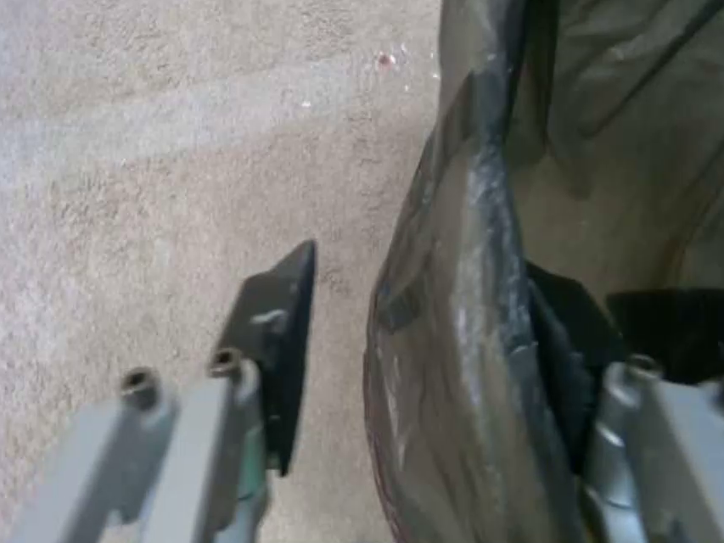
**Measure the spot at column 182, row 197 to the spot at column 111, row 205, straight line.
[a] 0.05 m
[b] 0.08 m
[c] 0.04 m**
[a]

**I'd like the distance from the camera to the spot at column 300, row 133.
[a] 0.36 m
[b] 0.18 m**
[a]

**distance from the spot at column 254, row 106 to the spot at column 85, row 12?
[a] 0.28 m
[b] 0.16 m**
[b]

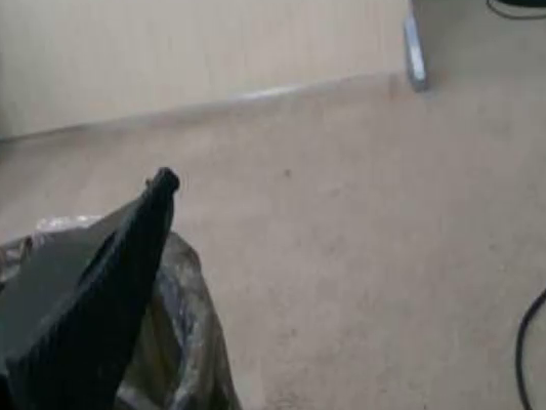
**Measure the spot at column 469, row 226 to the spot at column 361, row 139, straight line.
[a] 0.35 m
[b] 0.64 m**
[a]

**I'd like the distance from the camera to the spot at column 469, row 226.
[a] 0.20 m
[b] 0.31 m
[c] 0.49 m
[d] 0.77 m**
[d]

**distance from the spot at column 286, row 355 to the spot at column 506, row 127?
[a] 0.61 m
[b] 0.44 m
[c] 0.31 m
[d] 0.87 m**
[a]

